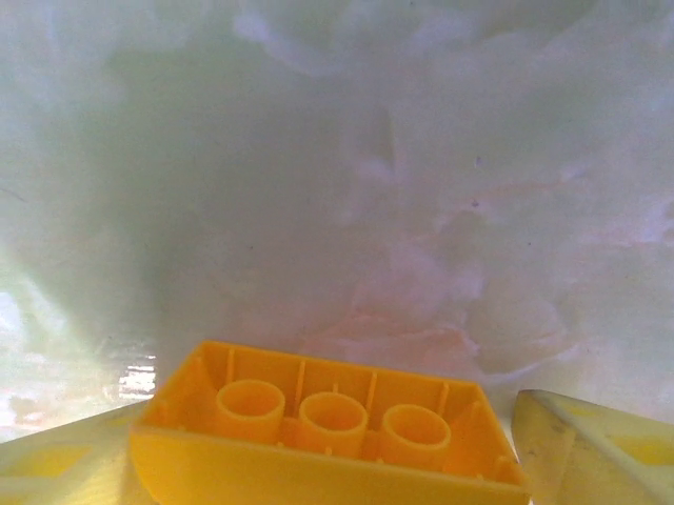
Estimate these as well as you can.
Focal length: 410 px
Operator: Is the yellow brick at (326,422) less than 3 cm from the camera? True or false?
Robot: False
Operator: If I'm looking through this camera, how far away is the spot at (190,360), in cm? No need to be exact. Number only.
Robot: 8
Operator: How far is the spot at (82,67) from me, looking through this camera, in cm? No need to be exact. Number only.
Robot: 8
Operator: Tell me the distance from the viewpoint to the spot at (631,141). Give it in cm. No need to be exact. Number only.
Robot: 8
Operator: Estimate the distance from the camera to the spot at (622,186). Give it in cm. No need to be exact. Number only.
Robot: 8
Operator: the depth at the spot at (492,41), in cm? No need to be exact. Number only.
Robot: 8
